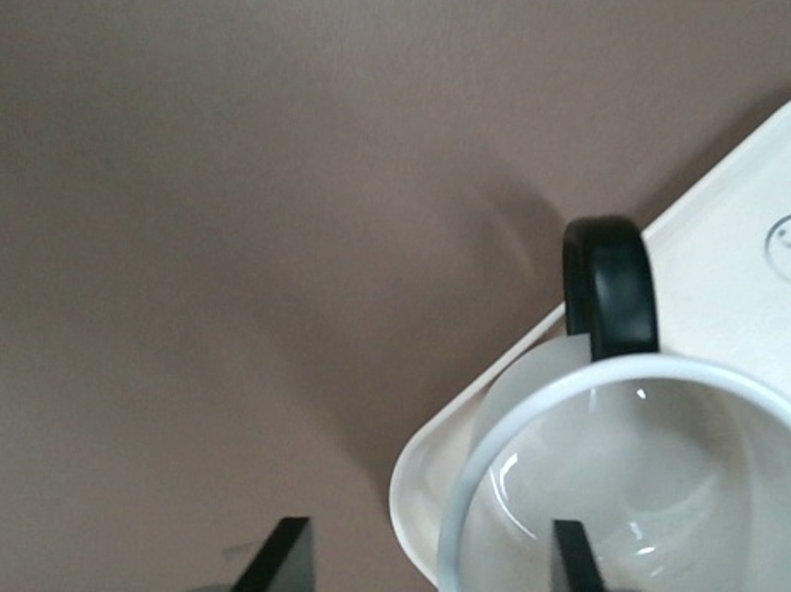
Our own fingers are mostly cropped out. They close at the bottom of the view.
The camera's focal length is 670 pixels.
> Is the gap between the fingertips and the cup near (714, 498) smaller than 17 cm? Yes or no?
Yes.
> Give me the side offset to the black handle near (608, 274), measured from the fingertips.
1.6 in right, approximately.
